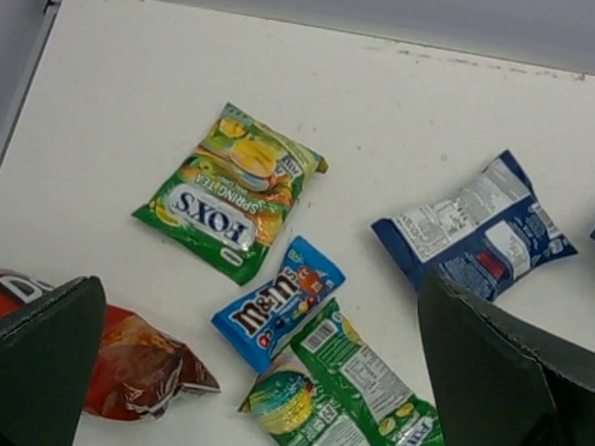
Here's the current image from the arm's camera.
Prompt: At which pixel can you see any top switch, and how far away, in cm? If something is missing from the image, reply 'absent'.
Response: absent

